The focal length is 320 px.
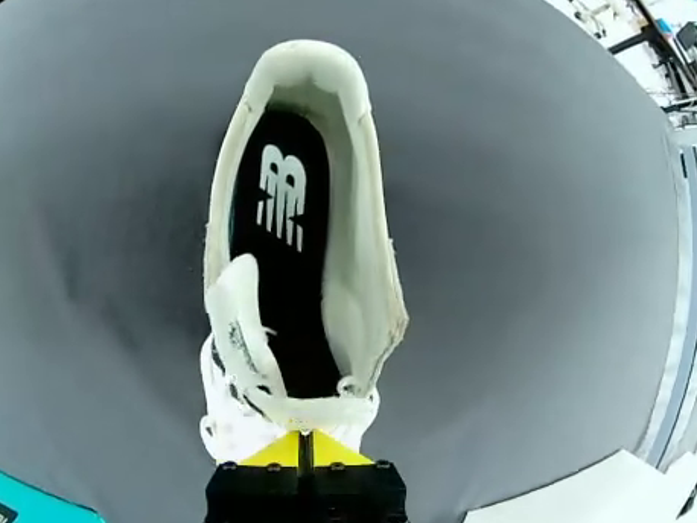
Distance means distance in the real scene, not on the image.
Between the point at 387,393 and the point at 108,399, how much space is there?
225mm

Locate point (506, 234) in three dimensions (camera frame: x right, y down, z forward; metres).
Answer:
(0.136, -0.027, 0.254)

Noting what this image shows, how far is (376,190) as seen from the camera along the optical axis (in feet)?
0.425

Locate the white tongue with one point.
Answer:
(244, 344)

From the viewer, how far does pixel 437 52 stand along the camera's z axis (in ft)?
0.793

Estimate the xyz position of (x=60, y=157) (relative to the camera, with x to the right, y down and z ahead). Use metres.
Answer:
(-0.229, -0.099, 0.175)

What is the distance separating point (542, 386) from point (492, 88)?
29.4cm

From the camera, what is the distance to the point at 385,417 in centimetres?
23.2

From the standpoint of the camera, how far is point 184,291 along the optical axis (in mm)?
200

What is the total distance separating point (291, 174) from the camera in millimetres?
177

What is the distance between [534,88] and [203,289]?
374 millimetres

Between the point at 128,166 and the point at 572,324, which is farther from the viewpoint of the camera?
the point at 572,324

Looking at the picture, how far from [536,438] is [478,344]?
160mm

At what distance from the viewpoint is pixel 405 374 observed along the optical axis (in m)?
0.235

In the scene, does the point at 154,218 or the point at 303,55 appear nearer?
the point at 303,55

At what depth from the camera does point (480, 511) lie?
25.4cm

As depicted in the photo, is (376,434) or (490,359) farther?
(490,359)

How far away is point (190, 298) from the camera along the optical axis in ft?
0.660
